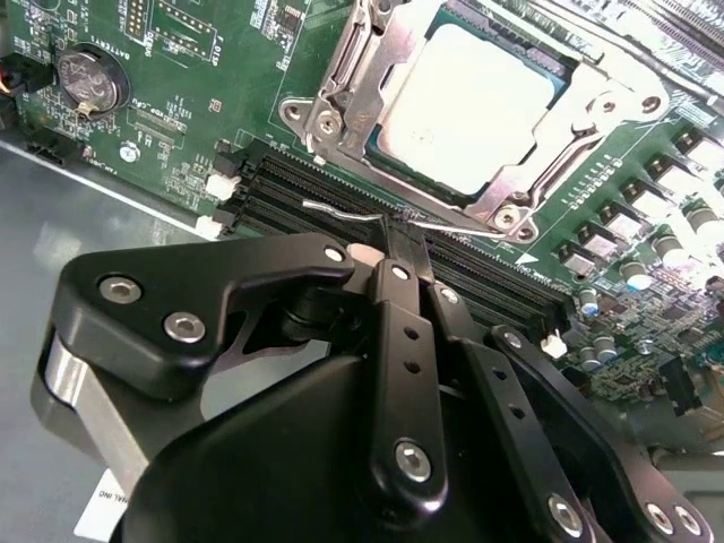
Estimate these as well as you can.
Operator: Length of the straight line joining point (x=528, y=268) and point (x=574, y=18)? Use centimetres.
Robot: 9.1
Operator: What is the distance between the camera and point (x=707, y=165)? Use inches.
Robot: 5.3
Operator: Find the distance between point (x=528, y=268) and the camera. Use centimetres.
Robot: 17.8
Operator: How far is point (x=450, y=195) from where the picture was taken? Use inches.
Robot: 6.2
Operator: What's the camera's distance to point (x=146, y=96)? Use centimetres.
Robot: 15.6
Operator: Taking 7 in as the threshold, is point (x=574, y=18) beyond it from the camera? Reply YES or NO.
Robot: NO
